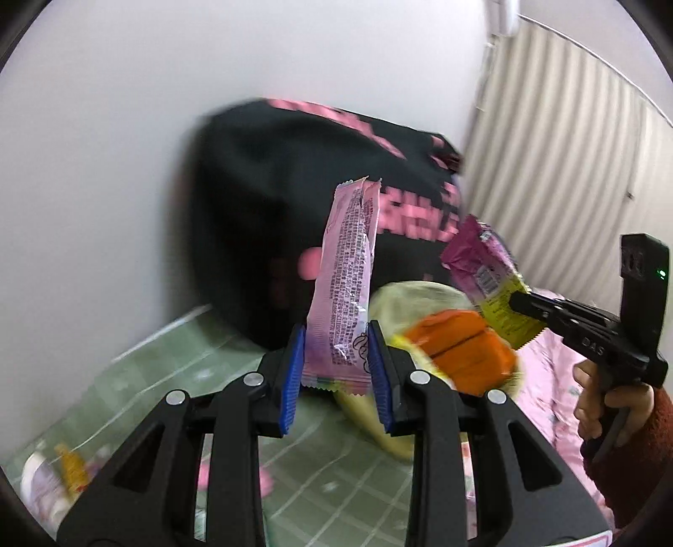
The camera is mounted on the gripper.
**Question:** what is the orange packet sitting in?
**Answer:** a pale yellow-green bag or bowl

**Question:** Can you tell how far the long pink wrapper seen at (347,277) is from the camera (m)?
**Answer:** 0.107

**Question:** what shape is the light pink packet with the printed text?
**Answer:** it's a long, narrow rectangle.

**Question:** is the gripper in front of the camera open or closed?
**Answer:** it's partly open, with a gap between its blue-tipped fingers.

